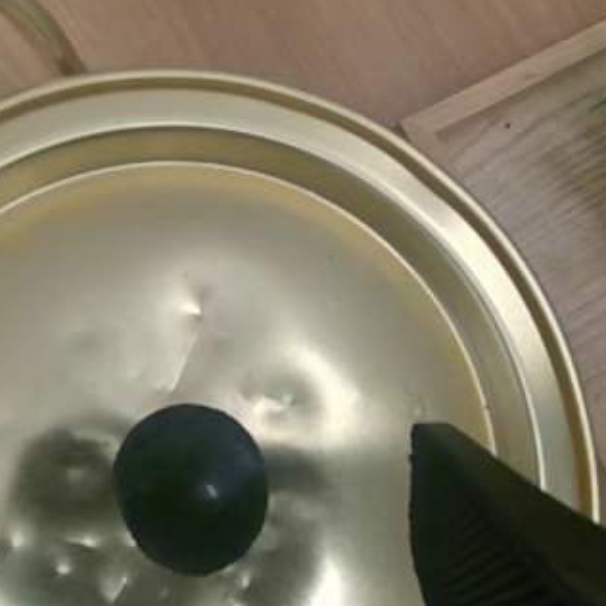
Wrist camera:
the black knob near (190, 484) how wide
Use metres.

0.025 m

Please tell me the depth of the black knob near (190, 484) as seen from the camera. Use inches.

4.7 in

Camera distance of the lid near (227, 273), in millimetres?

156 mm

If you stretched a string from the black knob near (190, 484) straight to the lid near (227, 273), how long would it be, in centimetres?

5.1 cm

